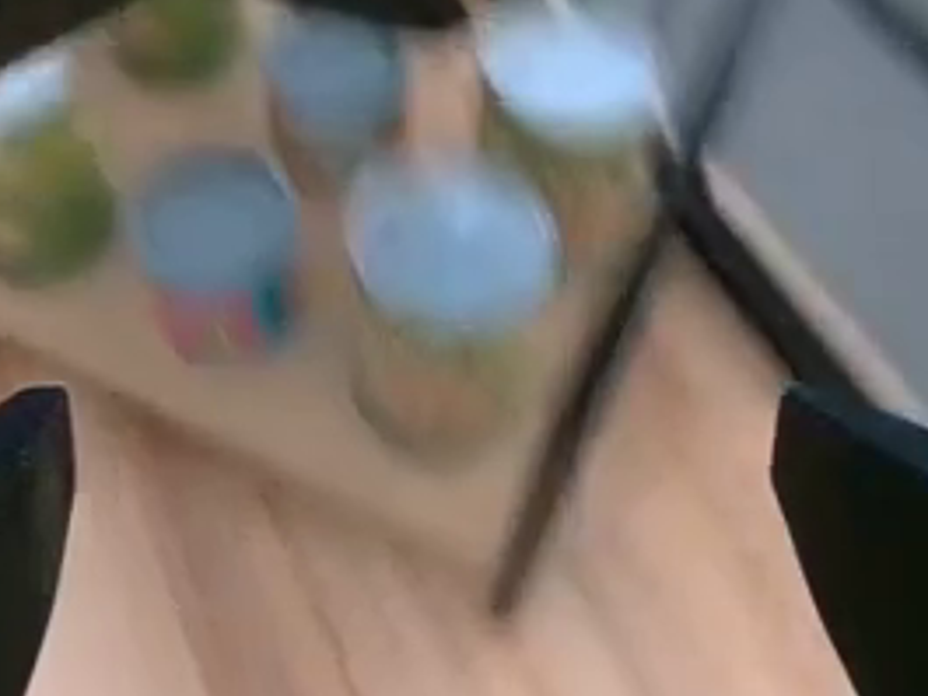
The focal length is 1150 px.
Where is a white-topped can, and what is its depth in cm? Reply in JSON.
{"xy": [572, 75], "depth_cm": 41.0}
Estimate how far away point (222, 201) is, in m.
0.437
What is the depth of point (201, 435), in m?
0.486
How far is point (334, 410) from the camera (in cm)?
44.3
